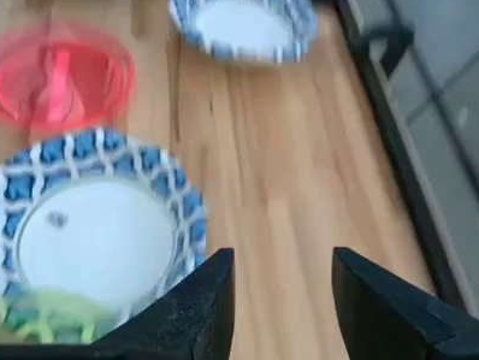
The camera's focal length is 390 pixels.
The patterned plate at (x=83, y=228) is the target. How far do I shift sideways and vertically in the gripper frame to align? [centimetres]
15.9 cm to the left / 9.3 cm down

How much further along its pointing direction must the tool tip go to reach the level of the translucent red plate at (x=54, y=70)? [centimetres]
~34.9 cm

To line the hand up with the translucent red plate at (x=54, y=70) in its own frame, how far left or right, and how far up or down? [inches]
8.9 in to the left / 1.4 in up

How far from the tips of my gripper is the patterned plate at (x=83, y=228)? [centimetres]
~28.4 cm

